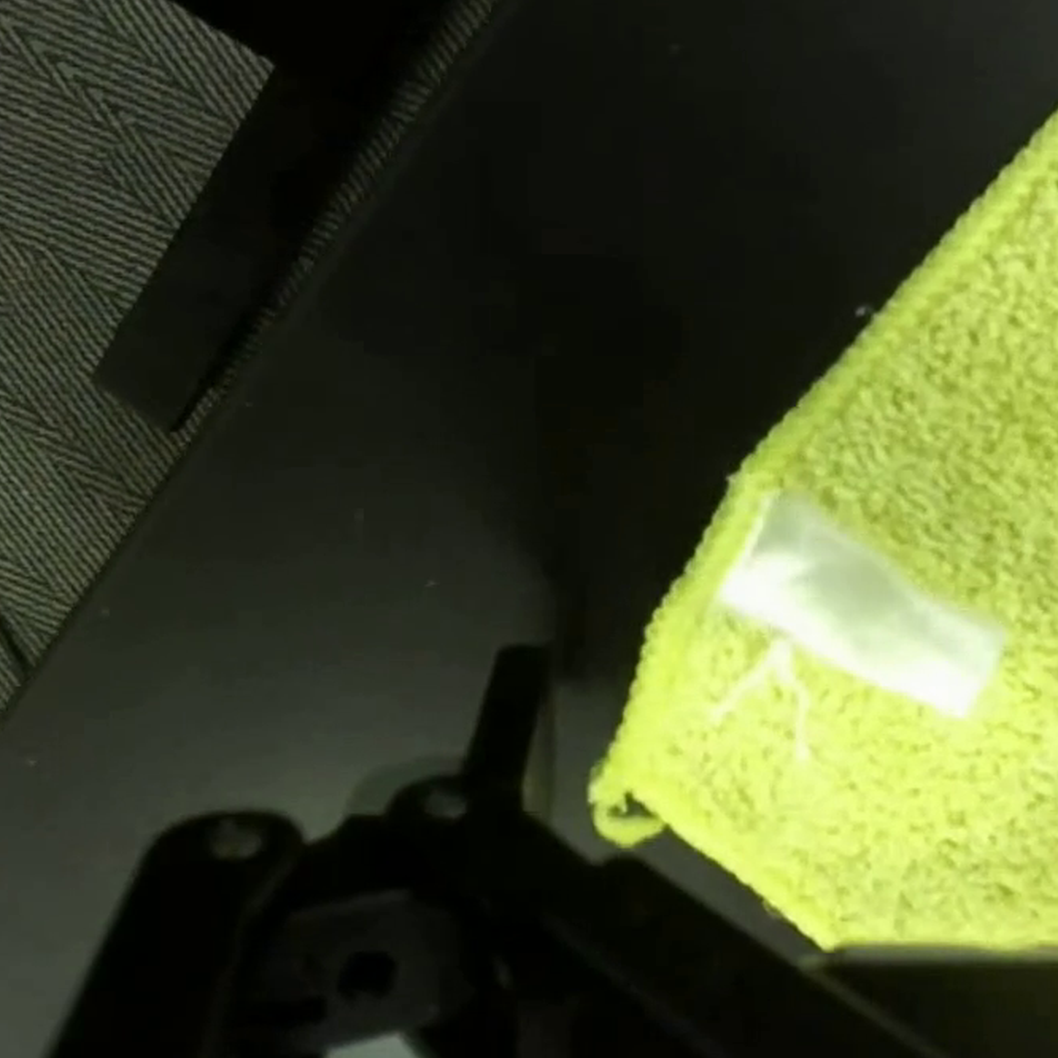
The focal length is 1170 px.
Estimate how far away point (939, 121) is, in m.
0.153
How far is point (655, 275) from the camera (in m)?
0.160
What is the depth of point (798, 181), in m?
0.156
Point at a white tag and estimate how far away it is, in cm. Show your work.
Position in the image: (866, 606)
Opposite edges: (749, 542), (989, 675)
Size in the image = sqrt((989 - 749)^2 + (675 - 542)^2) = 274 px
Physical size ≈ 3.9 cm
Depth = focal length * physical size / size in the image = 1170 * 3.9 / 274 = 16.7 cm
